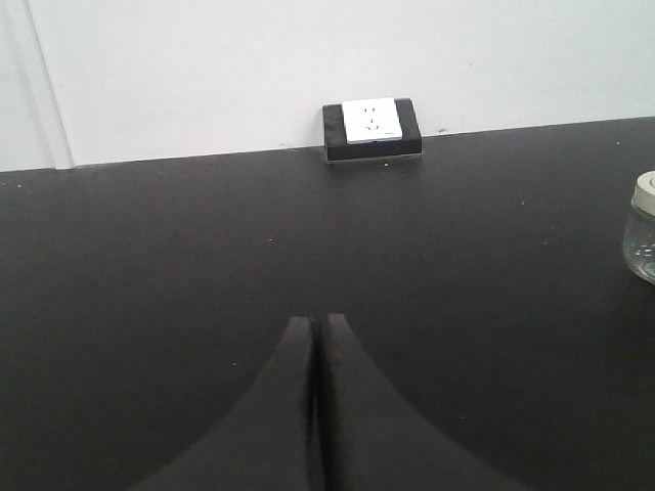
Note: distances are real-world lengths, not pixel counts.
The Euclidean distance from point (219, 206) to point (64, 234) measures 7.1 inches.
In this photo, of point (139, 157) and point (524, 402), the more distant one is point (139, 157).
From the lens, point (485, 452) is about 11.4 inches away.
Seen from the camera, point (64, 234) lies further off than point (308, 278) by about 4.6 inches.
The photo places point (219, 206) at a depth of 25.2 inches.
